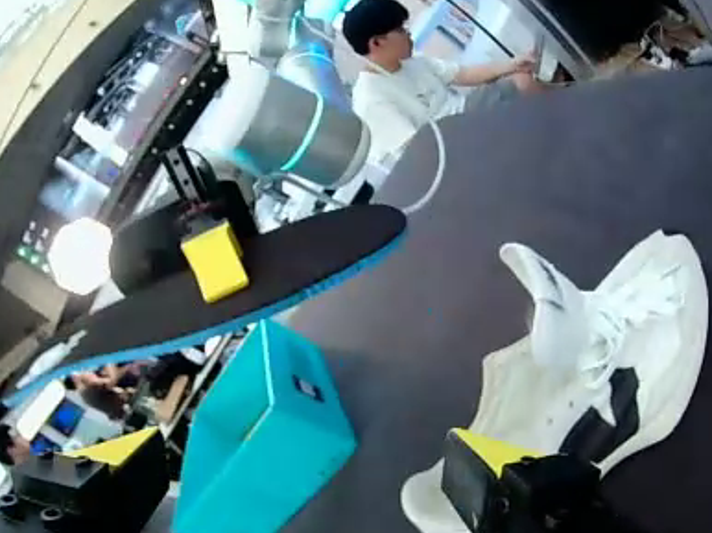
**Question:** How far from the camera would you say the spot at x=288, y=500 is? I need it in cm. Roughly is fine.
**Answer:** 48

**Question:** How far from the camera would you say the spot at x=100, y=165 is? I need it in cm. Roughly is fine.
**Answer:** 505

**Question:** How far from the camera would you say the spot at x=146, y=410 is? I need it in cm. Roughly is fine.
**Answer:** 255

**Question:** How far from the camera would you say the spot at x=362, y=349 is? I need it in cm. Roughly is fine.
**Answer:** 66

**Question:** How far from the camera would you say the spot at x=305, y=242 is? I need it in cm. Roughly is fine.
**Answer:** 19

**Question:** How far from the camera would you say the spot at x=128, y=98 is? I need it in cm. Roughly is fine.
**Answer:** 504

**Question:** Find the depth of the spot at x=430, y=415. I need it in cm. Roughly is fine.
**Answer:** 42

